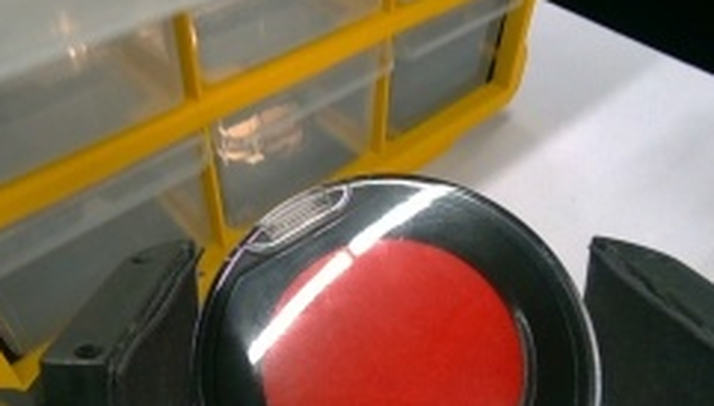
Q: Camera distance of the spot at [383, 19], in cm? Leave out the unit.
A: 34.4
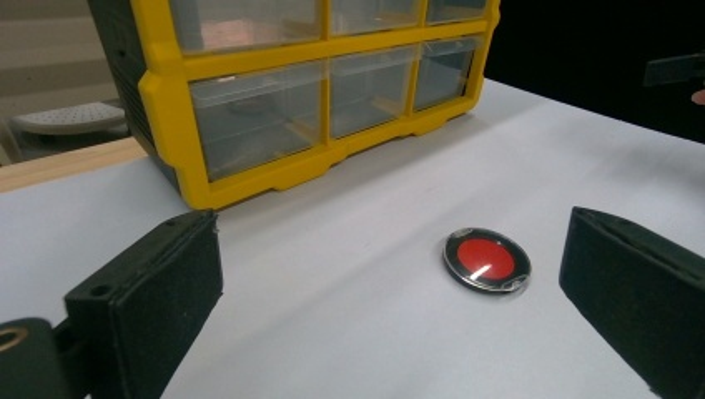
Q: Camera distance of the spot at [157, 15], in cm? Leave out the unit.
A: 20.1
